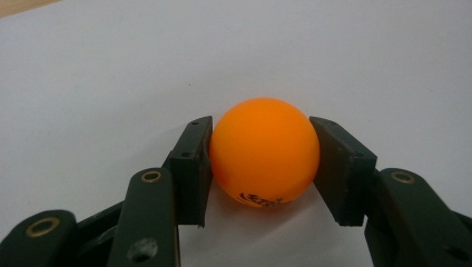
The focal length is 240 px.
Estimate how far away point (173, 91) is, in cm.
13.2
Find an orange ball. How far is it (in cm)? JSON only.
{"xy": [264, 145], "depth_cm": 7.0}
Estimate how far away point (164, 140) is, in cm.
11.7
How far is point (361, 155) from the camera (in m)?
0.069
